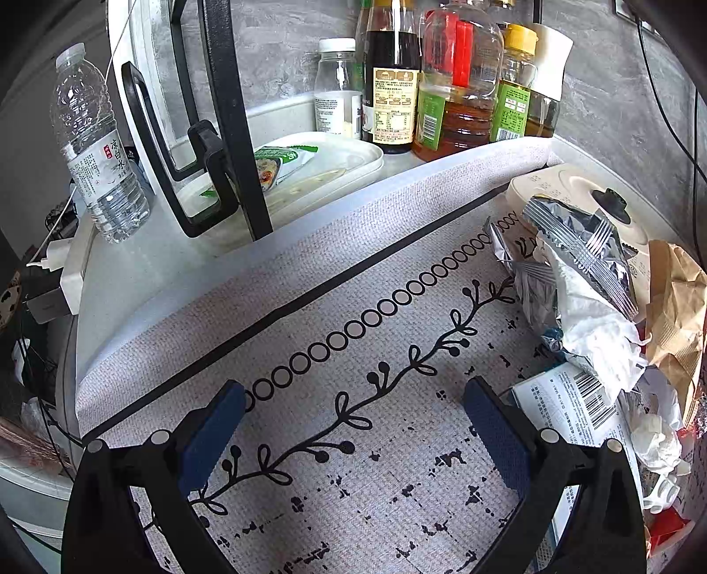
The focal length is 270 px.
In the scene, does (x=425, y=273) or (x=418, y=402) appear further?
(x=425, y=273)

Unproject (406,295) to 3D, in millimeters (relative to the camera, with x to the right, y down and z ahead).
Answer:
(30, -4, 148)

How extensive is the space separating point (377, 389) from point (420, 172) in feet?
0.46

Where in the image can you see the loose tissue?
(592, 331)

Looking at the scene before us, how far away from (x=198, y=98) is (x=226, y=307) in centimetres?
24.7

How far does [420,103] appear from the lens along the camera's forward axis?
0.21 m

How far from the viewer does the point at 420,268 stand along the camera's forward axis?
6.31 inches

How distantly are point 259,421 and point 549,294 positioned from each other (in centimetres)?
14.2

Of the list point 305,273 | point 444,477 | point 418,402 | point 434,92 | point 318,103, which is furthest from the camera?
point 318,103

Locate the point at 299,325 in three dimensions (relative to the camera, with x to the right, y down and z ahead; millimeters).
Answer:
(-28, 12, 137)

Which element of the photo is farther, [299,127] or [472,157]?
[299,127]

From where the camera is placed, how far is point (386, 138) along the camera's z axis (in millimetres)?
249

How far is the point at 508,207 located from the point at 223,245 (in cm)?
23.1

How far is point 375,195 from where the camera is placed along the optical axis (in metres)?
0.15

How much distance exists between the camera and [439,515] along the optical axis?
8.1 cm

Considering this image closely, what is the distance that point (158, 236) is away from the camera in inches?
7.65

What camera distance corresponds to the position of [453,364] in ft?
0.40

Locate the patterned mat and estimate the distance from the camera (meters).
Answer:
(354,353), 0.128 meters

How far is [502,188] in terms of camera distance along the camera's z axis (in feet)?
0.73
